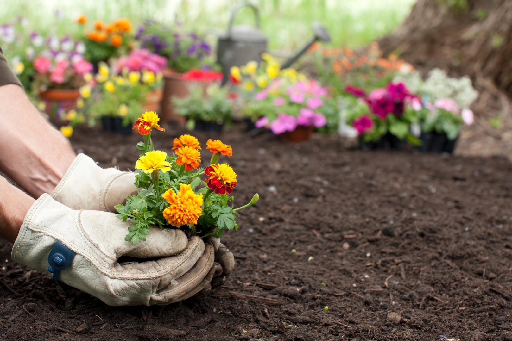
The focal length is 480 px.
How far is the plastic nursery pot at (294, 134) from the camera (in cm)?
371.1
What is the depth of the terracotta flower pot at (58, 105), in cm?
372.1
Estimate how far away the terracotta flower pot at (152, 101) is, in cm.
396.5
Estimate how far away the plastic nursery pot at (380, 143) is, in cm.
367.6
